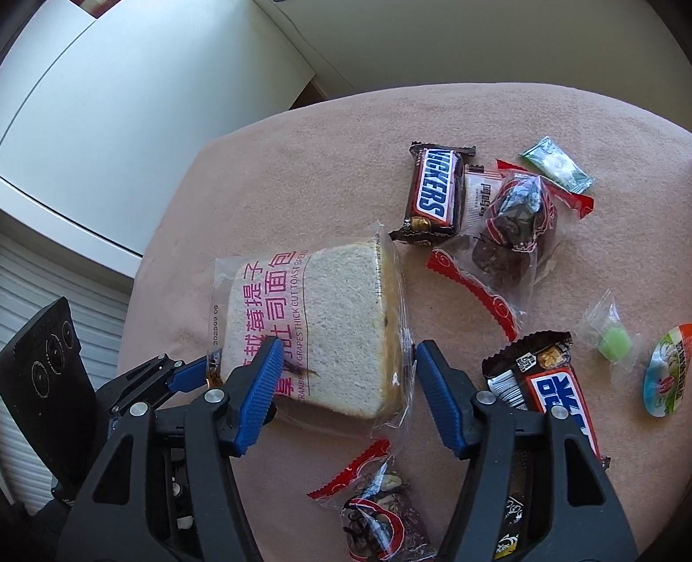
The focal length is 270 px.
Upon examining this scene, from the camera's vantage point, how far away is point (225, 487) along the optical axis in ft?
0.139

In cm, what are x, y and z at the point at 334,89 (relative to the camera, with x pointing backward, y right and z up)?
(-62.5, -3.4, 54.0)

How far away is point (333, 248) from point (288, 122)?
0.741 ft

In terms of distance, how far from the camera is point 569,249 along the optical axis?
97 millimetres

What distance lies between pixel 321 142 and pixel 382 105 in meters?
0.063

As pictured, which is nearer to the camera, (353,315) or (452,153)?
(353,315)

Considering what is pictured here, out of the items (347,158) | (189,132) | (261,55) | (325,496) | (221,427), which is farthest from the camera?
(261,55)

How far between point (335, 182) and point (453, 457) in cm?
18.6

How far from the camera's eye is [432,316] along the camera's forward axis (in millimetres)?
126

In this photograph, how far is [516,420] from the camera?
0.209 feet

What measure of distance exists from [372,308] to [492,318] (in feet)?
0.187

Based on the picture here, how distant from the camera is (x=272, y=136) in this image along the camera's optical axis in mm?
268

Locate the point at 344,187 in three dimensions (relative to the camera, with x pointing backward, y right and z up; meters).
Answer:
(-0.183, -0.001, 0.066)

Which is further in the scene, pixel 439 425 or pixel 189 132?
pixel 189 132

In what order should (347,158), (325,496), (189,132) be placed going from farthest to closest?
(189,132) > (347,158) > (325,496)

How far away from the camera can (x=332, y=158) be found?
0.201m

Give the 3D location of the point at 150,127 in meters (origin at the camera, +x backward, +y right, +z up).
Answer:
(-0.326, -0.345, 0.268)

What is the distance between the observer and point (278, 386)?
11.7 centimetres

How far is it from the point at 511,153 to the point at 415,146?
0.062 meters

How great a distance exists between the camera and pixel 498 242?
9.0 centimetres

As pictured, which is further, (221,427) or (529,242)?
(529,242)

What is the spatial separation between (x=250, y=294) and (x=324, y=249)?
0.046 m

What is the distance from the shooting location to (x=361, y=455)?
0.362 ft
